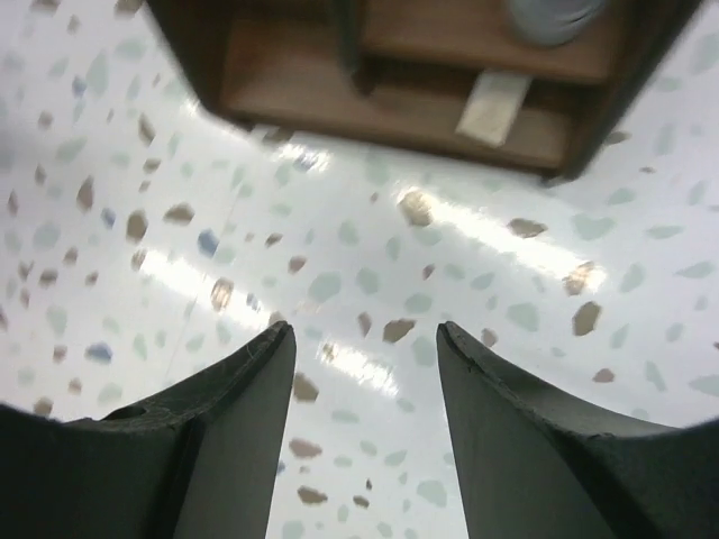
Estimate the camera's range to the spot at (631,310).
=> 0.242 meters.
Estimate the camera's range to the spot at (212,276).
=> 0.276 meters.
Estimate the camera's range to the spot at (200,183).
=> 0.272 meters.
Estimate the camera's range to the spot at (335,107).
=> 0.211 meters.
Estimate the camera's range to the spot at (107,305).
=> 0.288 meters.
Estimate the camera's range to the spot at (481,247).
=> 0.251 meters.
